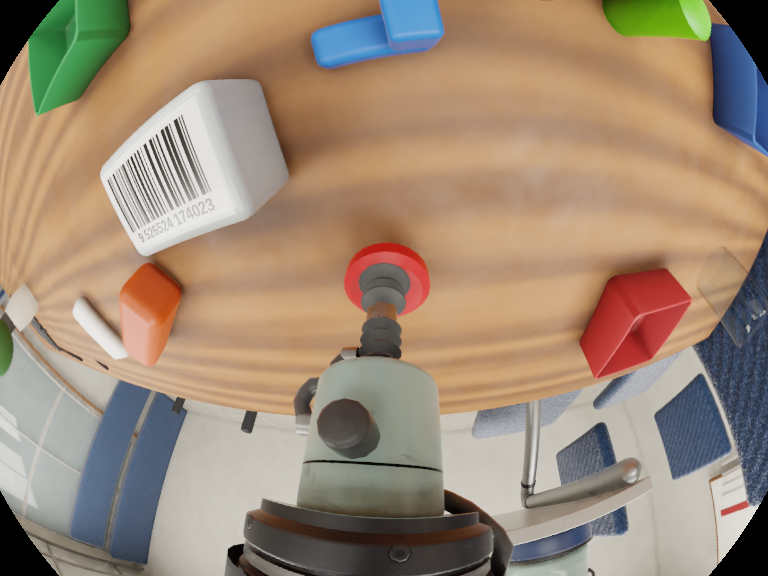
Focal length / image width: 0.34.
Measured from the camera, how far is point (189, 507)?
1887 mm

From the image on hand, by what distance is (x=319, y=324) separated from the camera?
20.1cm

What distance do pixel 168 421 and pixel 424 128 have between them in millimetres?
4705

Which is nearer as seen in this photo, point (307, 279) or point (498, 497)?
point (307, 279)

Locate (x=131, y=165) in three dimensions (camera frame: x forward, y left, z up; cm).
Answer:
(6.7, 11.0, 5.3)

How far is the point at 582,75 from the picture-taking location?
73 mm

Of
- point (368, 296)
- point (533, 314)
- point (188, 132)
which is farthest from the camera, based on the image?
point (533, 314)

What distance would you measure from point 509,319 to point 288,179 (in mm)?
183

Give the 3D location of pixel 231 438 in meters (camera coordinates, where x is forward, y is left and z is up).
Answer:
(2.747, 2.090, -2.063)

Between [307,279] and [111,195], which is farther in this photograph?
[307,279]

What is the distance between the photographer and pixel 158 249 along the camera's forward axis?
0.098m

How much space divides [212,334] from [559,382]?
405 millimetres

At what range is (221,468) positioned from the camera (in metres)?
2.394

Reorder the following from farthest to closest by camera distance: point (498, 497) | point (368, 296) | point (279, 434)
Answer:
point (279, 434)
point (498, 497)
point (368, 296)

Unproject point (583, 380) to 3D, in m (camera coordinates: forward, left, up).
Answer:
(0.266, -0.269, -0.125)

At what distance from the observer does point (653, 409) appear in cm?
146.8

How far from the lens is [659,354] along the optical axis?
24.0 centimetres

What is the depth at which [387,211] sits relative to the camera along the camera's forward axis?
137 mm

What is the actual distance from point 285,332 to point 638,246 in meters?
0.302

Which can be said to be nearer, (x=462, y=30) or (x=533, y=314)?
(x=462, y=30)

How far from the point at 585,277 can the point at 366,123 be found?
0.183m

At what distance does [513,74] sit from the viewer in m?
0.083

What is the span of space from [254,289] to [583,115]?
24.1 centimetres
